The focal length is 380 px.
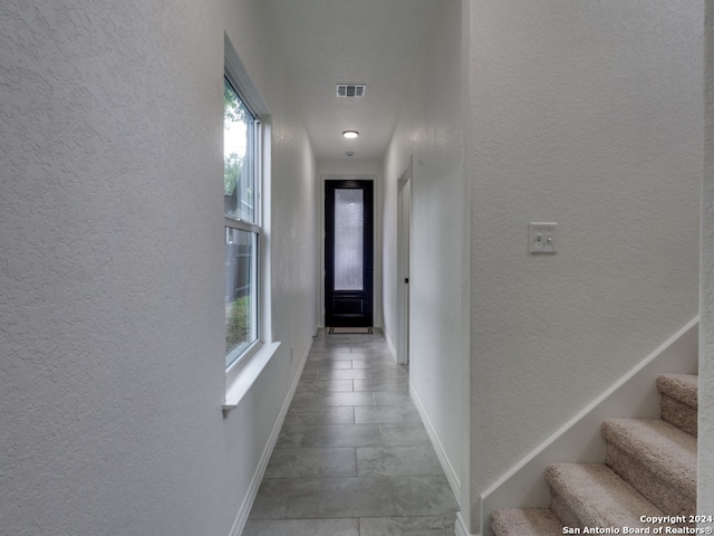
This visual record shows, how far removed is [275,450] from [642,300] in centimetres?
202

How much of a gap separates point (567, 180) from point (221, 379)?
1.54 m

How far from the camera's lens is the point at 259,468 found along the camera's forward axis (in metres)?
1.93

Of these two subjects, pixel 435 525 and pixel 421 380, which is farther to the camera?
pixel 421 380

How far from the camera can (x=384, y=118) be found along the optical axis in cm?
401

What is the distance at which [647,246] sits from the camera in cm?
153

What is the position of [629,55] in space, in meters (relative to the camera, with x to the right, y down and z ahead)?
(1.09, -0.85, 1.51)

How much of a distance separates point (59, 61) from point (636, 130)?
6.07 ft

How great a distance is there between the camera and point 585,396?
60.3 inches

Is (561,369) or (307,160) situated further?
(307,160)

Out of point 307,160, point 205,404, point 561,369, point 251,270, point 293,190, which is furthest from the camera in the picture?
point 307,160

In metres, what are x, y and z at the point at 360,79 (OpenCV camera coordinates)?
(0.03, -1.54, 3.11)

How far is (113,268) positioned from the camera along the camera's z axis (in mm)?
737

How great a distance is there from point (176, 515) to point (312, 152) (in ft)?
15.3

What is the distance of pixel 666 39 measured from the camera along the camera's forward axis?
1.52 meters

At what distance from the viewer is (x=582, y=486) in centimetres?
137

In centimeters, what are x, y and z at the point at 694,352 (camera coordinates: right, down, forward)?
(135, 34, 152)

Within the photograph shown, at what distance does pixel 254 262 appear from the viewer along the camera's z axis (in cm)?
224

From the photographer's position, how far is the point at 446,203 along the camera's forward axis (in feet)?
6.57

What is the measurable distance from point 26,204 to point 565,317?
1.66m

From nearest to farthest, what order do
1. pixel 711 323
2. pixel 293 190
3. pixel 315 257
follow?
pixel 711 323 → pixel 293 190 → pixel 315 257

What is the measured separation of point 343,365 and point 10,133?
371 cm

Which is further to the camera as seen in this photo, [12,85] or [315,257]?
[315,257]
